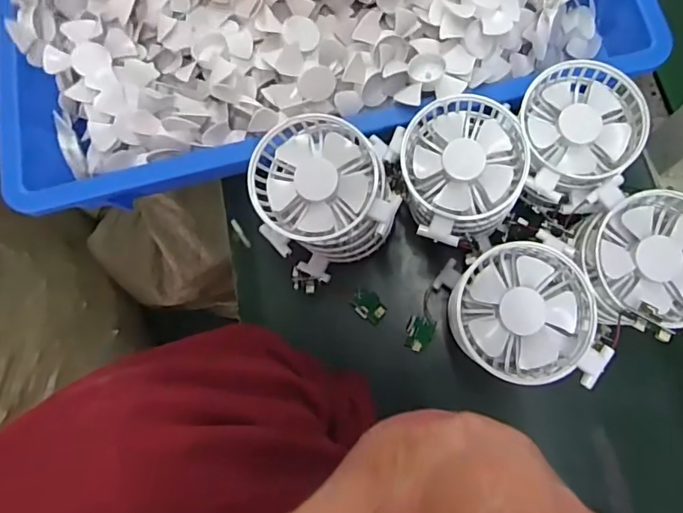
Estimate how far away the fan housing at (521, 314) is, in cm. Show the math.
Edge pixels: (447, 314), (598, 314)
Real span ≈ 10.2 cm
Span in pixels = 598 − 447 = 151 px
Focal length ≈ 520 px
Depth = focal length × real span / span in pixels = 520 × 10.2 / 151 = 35.1 cm
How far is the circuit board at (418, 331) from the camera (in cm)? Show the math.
Edge pixels: (418, 315), (418, 352)
Real span ≈ 3.3 cm
Span in pixels = 352 − 315 = 37 px
Depth = focal length × real span / span in pixels = 520 × 3.3 / 37 = 46.4 cm
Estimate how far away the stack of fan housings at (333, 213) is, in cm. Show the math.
Edge pixels: (277, 124), (363, 259)
Real span ≈ 12.9 cm
Span in pixels = √((363 − 277)² + (259 − 124)²) = 160 px
Depth = focal length × real span / span in pixels = 520 × 12.9 / 160 = 41.9 cm
